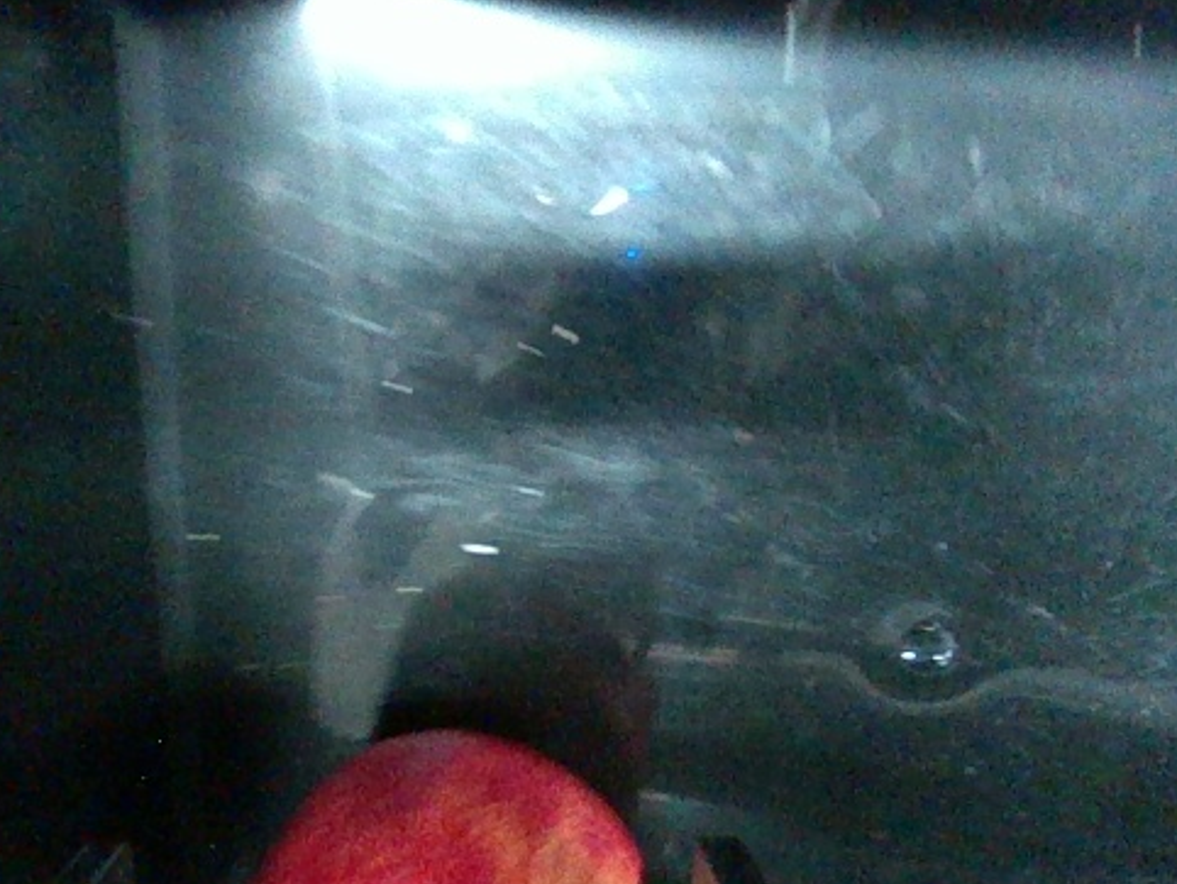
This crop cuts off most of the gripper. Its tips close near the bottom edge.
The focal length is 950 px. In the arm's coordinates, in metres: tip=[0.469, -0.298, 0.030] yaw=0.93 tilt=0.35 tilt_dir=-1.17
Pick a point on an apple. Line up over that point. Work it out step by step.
Apple: at (435, 875)
Spot straight below the gripper: (419, 861)
Offset right in the picture ≈ 0.006 m
Offset up in the picture ≈ 0.009 m
Picture right, in the arm's axes = (cos(yaw), sin(yaw)) = (cos(0.93), sin(0.93)) = (0.598, 0.802)
Picture up, in the arm's axes = (-sin(yaw), cos(yaw)) = (-0.802, 0.598)
Move = offset right · picture right + offset up · picture up = 0.006 · (0.598, 0.802) + 0.009 · (-0.802, 0.598) = (-0.004, 0.010) m
Target = tip + move = (0.469, -0.298) + (-0.004, 0.010) = (0.465, -0.288) m
Distance to move = √((-0.004)² + 0.010²) = 0.011 m
Already lined up (within 0.02 m)? 0.011 < 0.02, so yes
